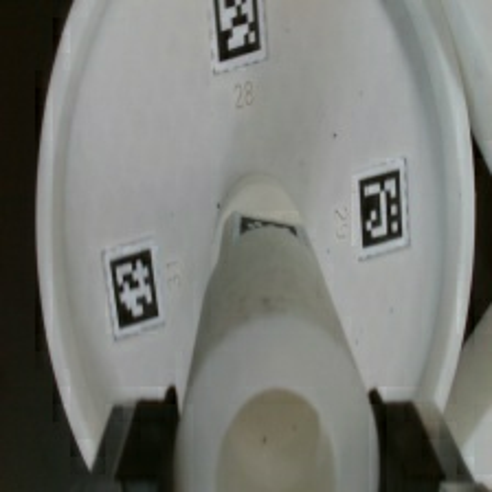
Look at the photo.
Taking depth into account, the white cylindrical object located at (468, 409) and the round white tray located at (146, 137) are 0.169 metres apart.
